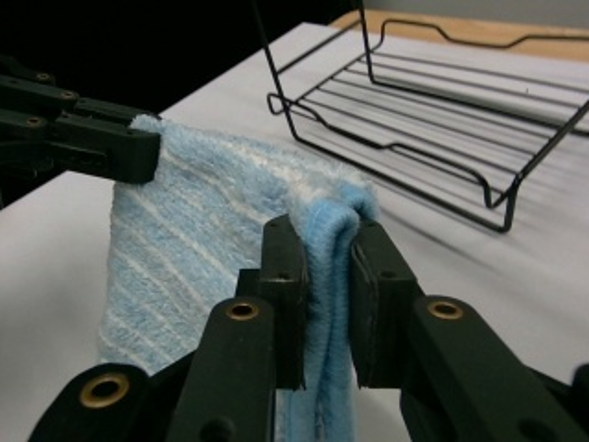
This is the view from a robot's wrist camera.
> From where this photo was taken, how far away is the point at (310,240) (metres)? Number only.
0.091
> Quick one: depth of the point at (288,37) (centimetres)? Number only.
54.7
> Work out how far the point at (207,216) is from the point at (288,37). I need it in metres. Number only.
0.468
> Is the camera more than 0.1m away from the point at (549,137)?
Yes
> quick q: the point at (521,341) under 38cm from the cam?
Yes
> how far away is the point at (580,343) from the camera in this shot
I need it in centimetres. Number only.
18.7
